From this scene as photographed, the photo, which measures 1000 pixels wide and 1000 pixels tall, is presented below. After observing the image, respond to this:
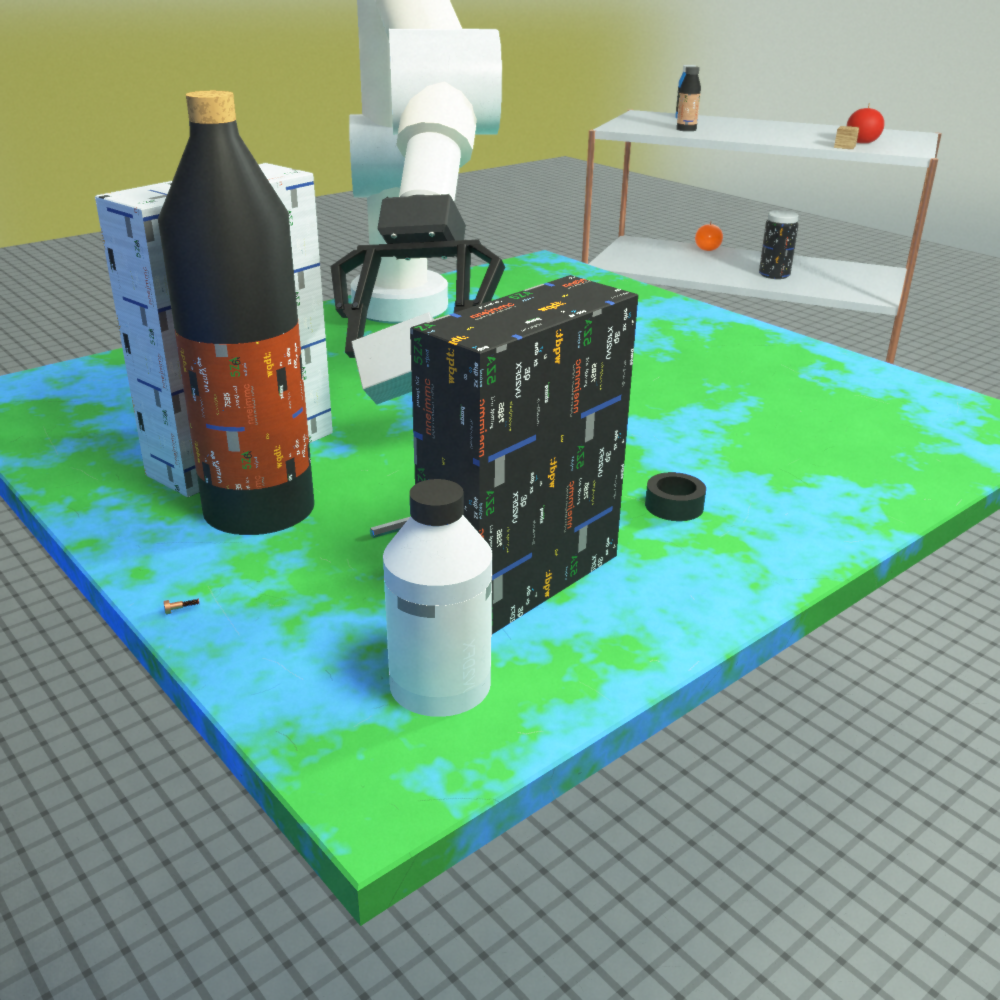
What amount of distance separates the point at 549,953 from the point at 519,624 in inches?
40.83

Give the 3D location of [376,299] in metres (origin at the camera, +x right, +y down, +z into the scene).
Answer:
(-0.144, -0.233, 1.175)

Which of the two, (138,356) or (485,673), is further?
(138,356)

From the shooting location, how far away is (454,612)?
1.856 feet

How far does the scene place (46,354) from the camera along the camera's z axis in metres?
3.587

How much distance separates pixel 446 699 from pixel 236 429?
10.57 inches

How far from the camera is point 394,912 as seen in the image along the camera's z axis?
1.585m

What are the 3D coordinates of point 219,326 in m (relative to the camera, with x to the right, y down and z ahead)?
(-0.192, -0.119, 0.693)

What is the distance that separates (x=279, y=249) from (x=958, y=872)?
1545 millimetres

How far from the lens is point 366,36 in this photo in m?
1.088

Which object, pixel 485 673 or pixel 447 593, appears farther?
pixel 485 673

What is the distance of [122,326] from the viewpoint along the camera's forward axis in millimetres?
787

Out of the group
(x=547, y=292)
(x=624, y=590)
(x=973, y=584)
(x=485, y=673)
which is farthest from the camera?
(x=973, y=584)

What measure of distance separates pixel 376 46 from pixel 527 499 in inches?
26.44

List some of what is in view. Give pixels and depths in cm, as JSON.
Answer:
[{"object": "bolt", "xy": [178, 605], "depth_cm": 68.5}, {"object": "box", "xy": [530, 429], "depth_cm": 62.1}]

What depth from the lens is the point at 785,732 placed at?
6.402 feet

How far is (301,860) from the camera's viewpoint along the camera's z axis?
167.0cm

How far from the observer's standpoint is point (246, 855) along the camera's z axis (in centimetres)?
167.7
